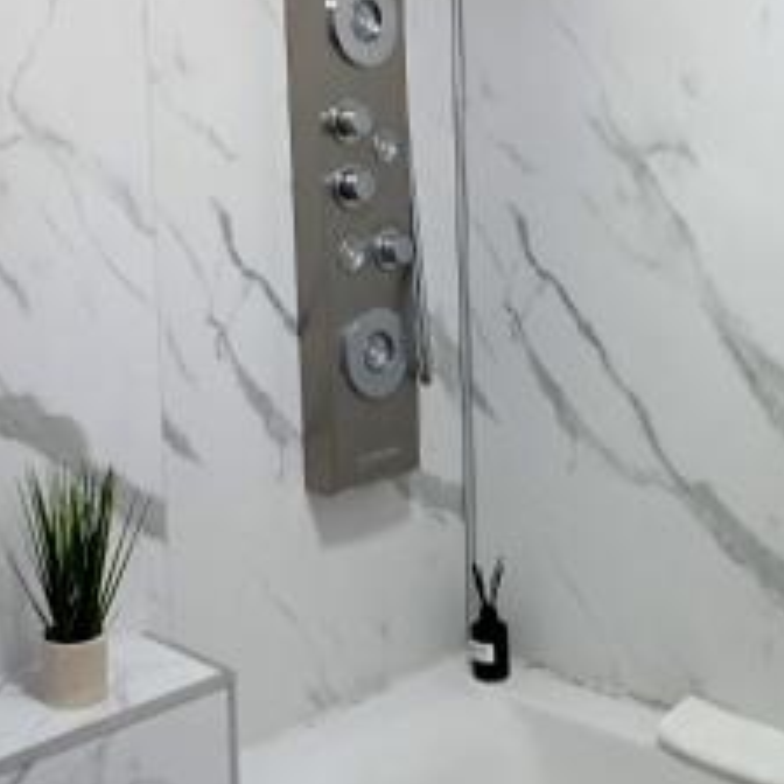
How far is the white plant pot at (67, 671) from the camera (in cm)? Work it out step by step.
Opposite edges: (33, 673), (110, 672)
Physical size: about 9.9 cm
Size in pixels = sqrt((110 - 33)^2 + (673 - 672)^2) = 77 px
Focal length: about 1240 px
Distance = focal length * physical size / size in pixels = 1240 * 9.9 / 77 = 159.4 cm
